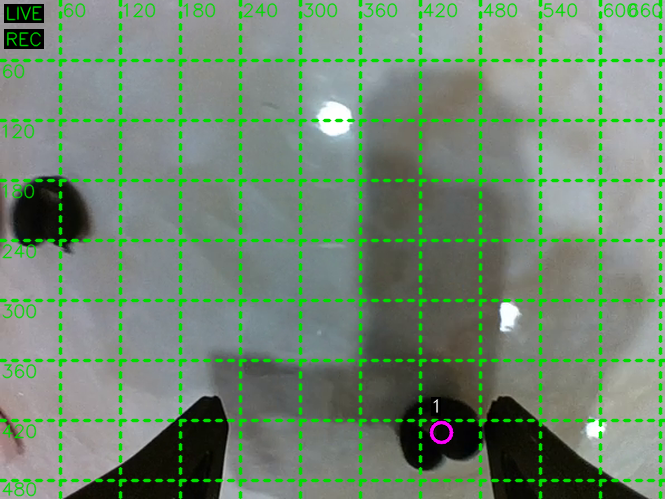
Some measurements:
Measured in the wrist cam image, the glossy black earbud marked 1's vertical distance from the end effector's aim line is one centimetre down.
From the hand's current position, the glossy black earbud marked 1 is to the right.
